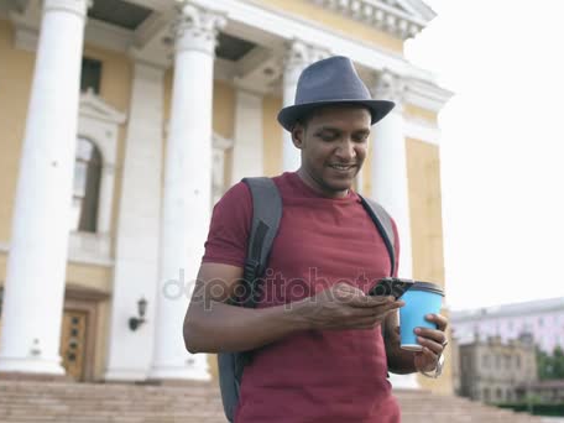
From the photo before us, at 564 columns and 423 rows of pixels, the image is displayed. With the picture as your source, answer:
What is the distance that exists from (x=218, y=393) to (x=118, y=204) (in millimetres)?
7793

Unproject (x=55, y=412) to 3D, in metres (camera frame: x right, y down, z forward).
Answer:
(-3.82, 3.38, 11.80)

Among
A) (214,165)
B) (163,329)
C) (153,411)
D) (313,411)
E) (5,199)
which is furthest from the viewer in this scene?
(214,165)

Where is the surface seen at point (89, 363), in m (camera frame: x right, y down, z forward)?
(-5.25, 4.14, 19.15)

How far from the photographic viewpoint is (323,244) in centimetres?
220

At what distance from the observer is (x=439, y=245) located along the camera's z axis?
2488cm

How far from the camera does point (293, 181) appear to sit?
233cm

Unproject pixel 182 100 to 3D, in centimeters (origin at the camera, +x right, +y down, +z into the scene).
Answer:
(-238, -264, 1675)

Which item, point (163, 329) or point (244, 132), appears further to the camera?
point (244, 132)

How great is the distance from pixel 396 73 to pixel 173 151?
8.15 m

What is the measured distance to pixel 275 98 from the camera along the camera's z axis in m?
24.3

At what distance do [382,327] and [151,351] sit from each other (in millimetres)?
18006

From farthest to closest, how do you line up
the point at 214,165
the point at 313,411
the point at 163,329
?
1. the point at 214,165
2. the point at 163,329
3. the point at 313,411

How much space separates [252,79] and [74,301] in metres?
9.12

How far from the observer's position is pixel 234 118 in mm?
23300

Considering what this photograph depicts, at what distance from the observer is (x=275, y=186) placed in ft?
7.47

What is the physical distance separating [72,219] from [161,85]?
512 centimetres

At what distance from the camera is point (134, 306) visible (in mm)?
20023

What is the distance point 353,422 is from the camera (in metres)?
2.03

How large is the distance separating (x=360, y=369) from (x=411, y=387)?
18122mm

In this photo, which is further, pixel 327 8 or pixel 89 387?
pixel 327 8

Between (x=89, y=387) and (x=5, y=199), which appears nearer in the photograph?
(x=89, y=387)

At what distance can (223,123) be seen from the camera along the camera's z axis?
23222 millimetres
